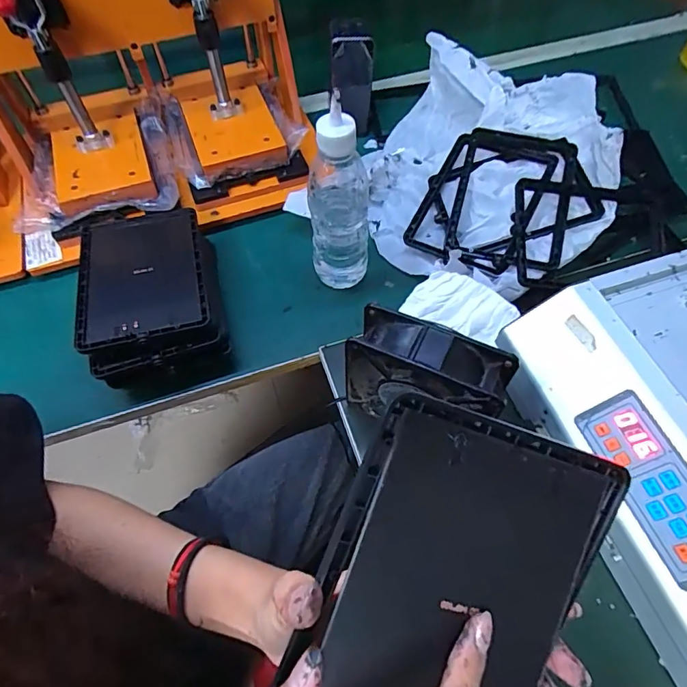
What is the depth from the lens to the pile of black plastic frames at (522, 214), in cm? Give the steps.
Edge pixels: (443, 163), (602, 217)
Actual span across the line of sight ≈ 18.5 cm
Span in pixels = √((602 - 443)² + (217 - 163)²) = 168 px
Focal length ≈ 470 px
Depth = focal length × actual span / span in pixels = 470 × 18.5 / 168 = 51.8 cm
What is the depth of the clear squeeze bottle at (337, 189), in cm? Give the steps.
Edge pixels: (335, 88), (334, 289)
Actual span across the line of sight ≈ 19.4 cm
Span in pixels = √((335 - 334)² + (289 - 88)²) = 201 px
Depth = focal length × actual span / span in pixels = 470 × 19.4 / 201 = 45.4 cm
